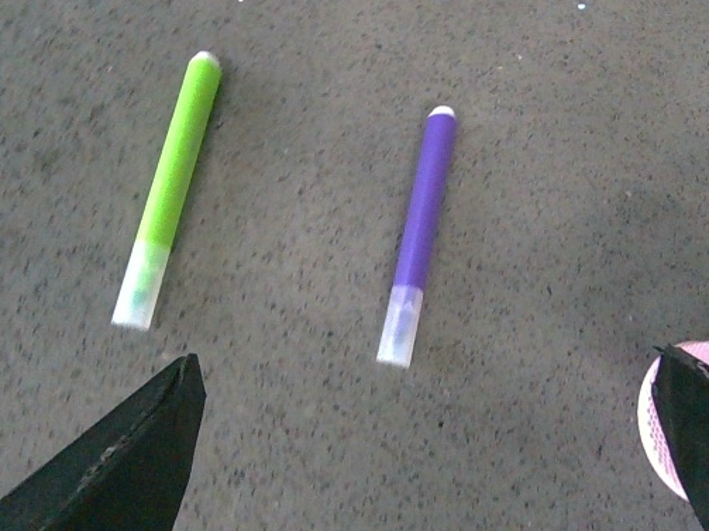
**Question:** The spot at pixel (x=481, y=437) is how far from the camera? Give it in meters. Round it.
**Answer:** 0.26 m

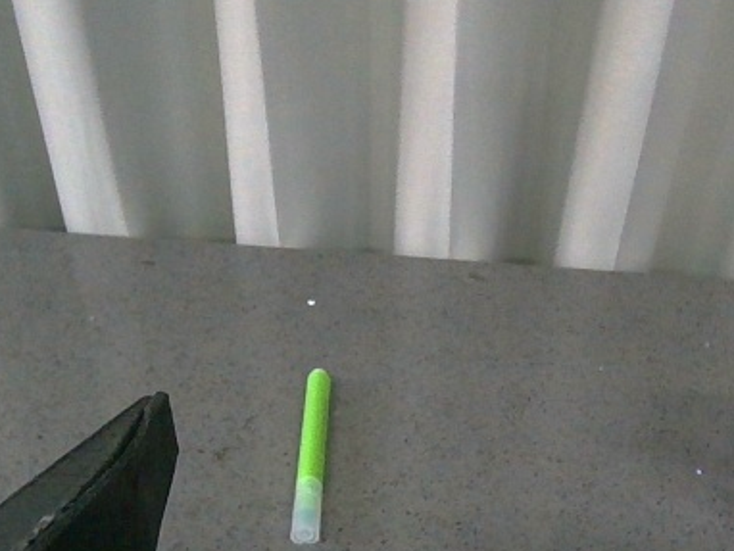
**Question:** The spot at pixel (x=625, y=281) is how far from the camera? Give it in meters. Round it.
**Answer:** 0.66 m

